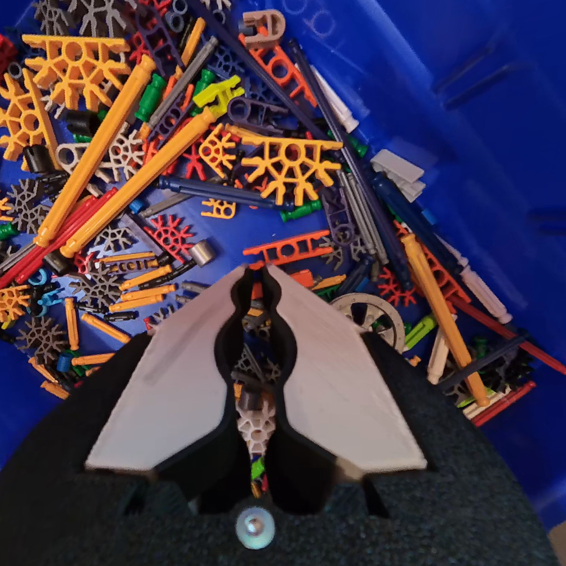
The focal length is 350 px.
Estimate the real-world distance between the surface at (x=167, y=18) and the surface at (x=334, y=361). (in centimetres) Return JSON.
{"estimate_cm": 13.7}
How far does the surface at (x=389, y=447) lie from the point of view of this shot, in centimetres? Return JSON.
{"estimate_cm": 6.6}
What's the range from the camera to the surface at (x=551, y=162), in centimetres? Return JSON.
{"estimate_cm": 9.0}
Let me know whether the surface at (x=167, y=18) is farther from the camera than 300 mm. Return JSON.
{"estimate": false}
